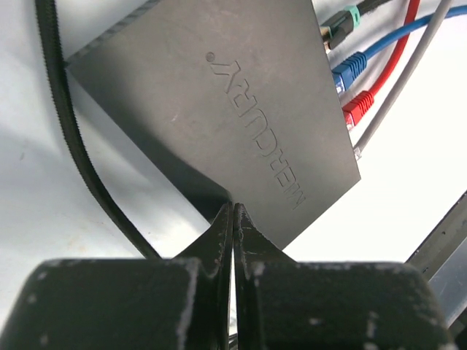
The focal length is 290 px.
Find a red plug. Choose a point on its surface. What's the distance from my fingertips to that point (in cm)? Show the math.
Where the fingertips would meet: at (232, 211), depth: about 14.9 cm
Red plug: at (359, 106), depth: about 18.7 cm
Ahead = object depth - fingertip depth = 18.7 - 14.9 = 3.8 cm
Right of the fingertips: about 8.3 cm
Down from the fingertips: about -6.5 cm
Total distance = sqrt(ahead^2 + right^2 + down^2) = sqrt(3.8^2 + 8.3^2 + (-6.5)^2) = 11.2 cm
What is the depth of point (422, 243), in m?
0.395
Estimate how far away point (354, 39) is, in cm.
18.1
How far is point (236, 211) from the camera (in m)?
0.135
